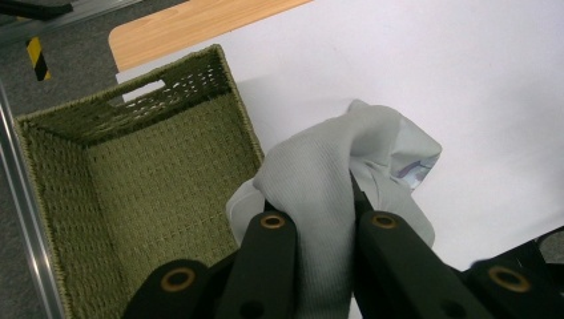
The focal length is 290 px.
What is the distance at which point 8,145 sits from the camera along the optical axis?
1.108 meters

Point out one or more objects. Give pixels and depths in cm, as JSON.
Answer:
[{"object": "basket", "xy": [133, 173], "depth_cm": 44.1}, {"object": "shirt", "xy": [319, 180], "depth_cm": 8.4}]

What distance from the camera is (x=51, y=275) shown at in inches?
41.13

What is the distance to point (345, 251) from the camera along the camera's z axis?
0.076m

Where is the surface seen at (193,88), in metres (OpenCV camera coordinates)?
(-0.129, -0.104, 0.420)

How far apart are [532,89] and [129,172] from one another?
0.666 m

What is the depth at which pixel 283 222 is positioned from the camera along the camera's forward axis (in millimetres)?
76

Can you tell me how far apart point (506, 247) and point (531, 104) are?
0.240 m

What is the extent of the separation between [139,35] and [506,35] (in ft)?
2.080

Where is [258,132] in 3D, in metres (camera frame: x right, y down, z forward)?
(-0.038, -0.044, 0.461)

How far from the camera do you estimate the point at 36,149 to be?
1.140ft

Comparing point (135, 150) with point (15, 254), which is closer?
point (135, 150)

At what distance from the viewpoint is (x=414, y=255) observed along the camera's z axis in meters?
0.061

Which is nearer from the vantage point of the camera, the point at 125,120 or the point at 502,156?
the point at 125,120

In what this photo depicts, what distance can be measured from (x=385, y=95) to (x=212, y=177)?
1.009 feet

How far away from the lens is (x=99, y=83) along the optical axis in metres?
1.157

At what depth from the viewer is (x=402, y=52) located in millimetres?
484
